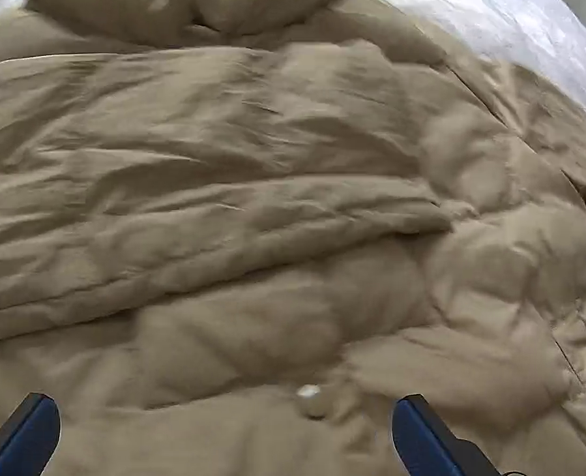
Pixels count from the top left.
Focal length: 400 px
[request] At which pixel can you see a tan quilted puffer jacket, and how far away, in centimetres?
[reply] (222, 226), 17.3 centimeters
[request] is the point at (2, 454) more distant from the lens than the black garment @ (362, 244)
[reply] The camera can't see the black garment from here.
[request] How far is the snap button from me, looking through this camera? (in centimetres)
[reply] 16.1 centimeters
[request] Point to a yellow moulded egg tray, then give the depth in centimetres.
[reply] I can't tell, because I don't see any yellow moulded egg tray.
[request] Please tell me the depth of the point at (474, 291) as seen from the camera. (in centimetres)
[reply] 21.1 centimeters
